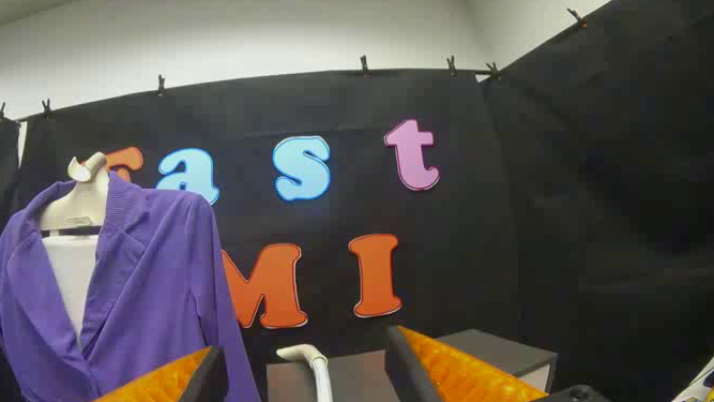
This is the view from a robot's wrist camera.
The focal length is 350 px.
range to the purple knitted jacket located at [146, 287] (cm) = 38.4
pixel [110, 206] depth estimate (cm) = 40.3
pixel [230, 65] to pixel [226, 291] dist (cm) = 146.6
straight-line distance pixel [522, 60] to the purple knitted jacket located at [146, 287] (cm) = 144.5
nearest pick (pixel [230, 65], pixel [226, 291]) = pixel [226, 291]
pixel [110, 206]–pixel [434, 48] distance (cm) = 192.8
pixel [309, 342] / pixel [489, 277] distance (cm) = 65.2
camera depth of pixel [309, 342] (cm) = 100.8
